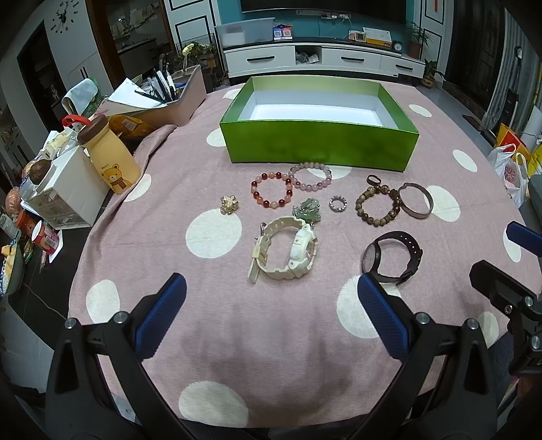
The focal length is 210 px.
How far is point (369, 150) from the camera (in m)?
0.26
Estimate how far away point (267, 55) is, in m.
1.41
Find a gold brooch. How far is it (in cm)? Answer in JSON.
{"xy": [230, 203], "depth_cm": 25.2}
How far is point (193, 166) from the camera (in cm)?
32.4
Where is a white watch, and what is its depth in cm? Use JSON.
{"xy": [304, 249], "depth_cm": 18.1}
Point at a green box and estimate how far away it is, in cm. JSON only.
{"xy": [256, 133], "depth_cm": 26.5}
